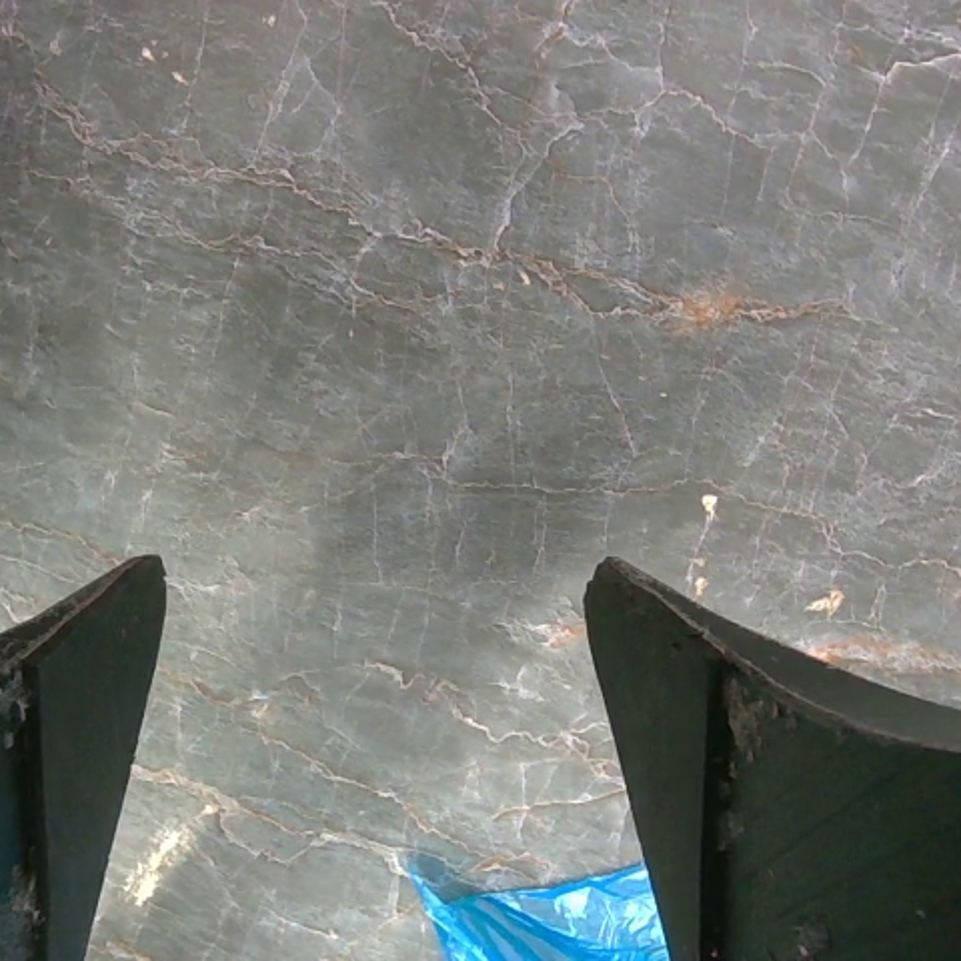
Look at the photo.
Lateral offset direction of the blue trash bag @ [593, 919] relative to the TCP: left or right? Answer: Should be right.
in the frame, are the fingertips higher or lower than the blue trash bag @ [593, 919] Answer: In the frame, the fingertips appear higher than the blue trash bag @ [593, 919].
